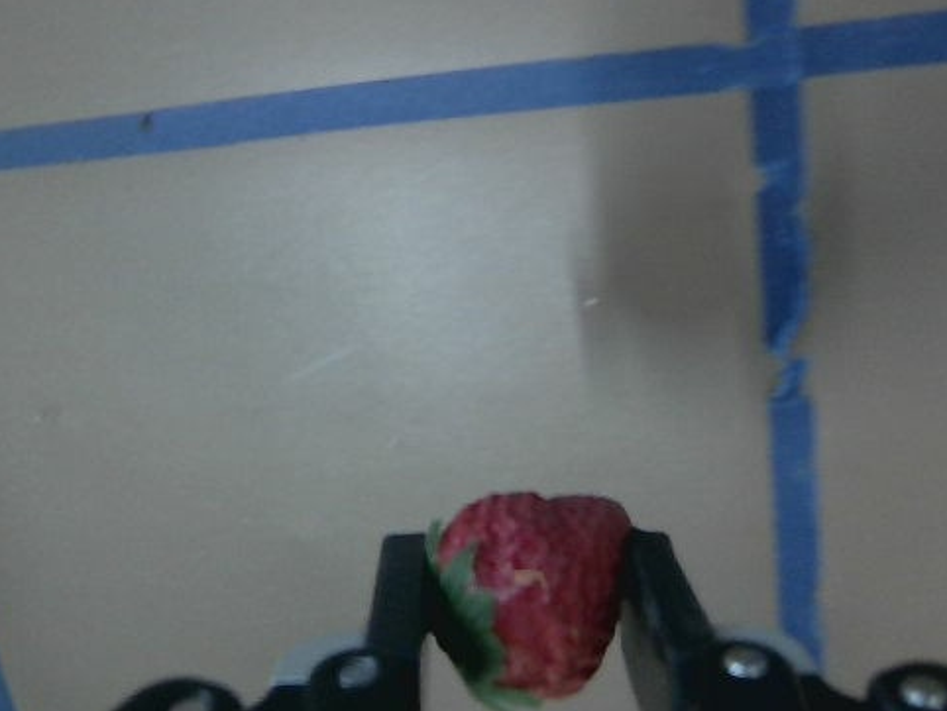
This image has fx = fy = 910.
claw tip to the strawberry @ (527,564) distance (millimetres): 23
